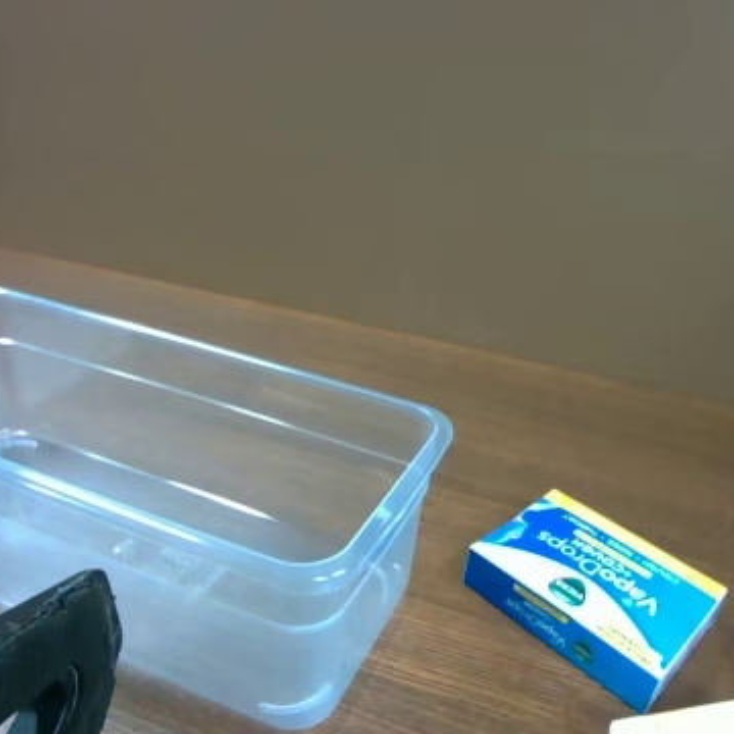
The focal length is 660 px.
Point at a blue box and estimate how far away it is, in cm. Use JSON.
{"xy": [602, 594], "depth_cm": 33.0}
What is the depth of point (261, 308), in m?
0.68
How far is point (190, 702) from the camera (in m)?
0.28
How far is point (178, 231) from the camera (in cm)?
68.2
